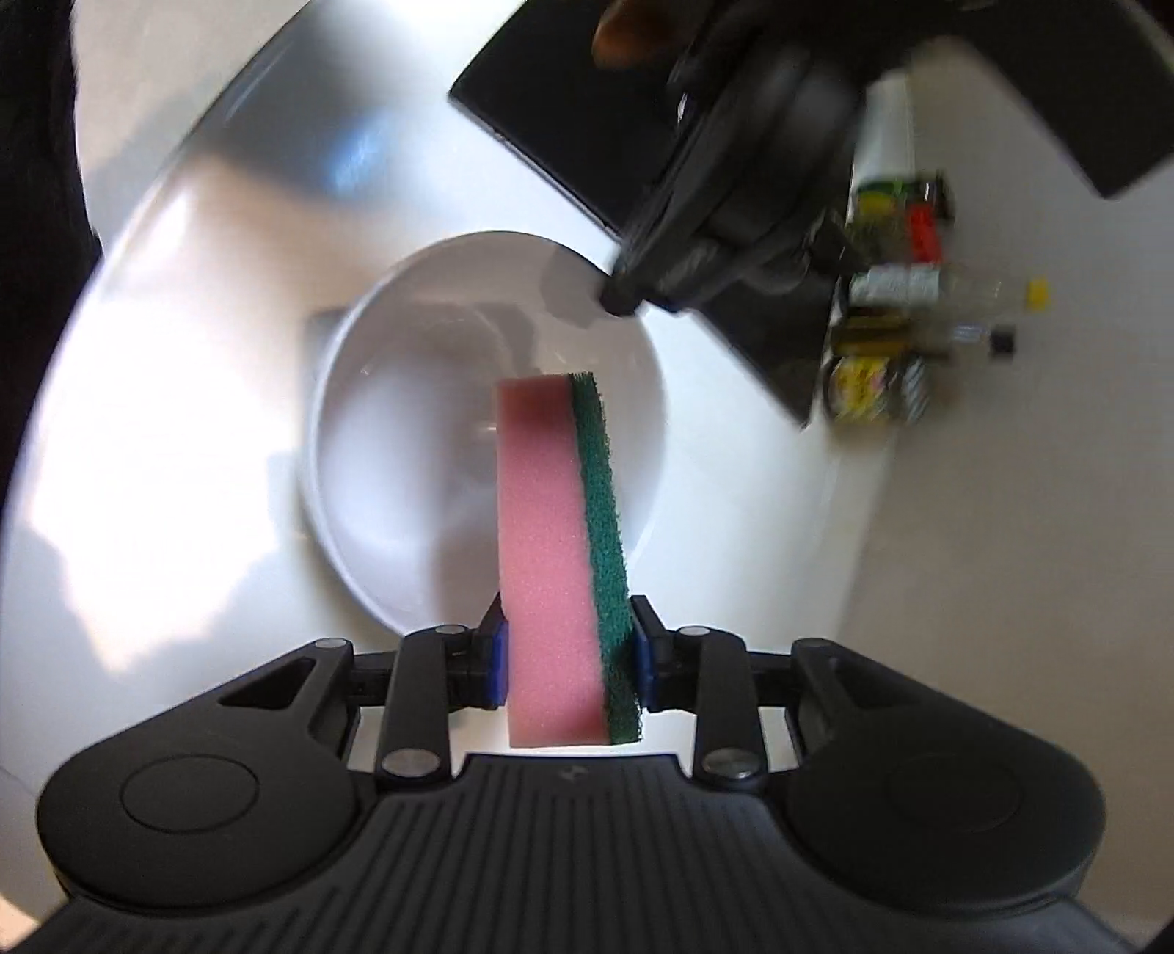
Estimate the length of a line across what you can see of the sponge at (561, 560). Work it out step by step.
Physical size ≈ 3.0 cm
Edges: (499, 564), (623, 557)
Size in pixels = √((623 - 499)² + (564 - 557)²) = 124 px
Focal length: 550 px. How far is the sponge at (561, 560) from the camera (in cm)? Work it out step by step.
Distance = focal length × physical size / size in pixels = 550 × 3.0 / 124 = 13.3 cm
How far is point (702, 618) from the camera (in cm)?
45.8
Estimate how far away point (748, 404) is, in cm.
45.3
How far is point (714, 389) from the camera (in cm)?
42.1
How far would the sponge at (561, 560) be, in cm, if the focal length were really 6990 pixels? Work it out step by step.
Distance = focal length × physical size / size in pixels = 6990 × 3.0 / 124 = 169.1 cm
